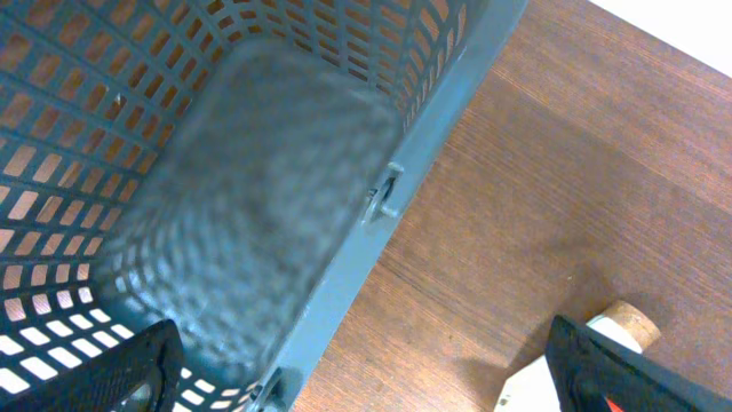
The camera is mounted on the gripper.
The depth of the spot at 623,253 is 42.4 cm.
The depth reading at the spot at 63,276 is 37.8 cm.
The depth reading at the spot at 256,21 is 40.7 cm.
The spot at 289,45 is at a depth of 42.8 cm.
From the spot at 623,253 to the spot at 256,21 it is 49.1 cm.
